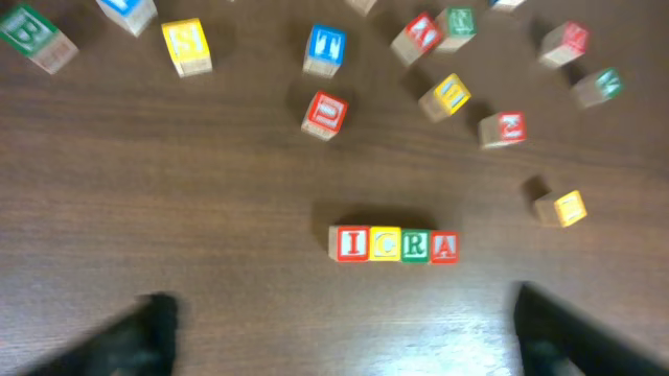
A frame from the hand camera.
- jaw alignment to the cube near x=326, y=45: 0.7 cm to the left and 5.4 cm up
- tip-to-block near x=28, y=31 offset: 22.3 cm to the left, 6.7 cm up and 20.0 cm forward
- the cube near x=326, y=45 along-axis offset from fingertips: 25.9 cm
